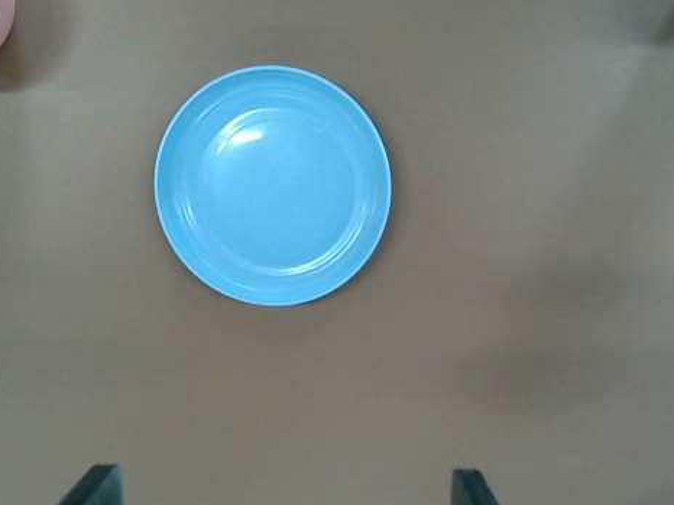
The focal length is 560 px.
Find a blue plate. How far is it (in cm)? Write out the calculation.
Location: (272, 168)
Edge pixels: (272, 67), (272, 304)
Size in pixels = 304 - 67 = 237 px
Actual size: about 19.9 cm
Distance from the camera = focal length * actual size / size in pixels = 560 * 19.9 / 237 = 47.0 cm
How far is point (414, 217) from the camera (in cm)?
48.9
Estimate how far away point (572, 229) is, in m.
0.482
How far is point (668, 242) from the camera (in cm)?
47.9
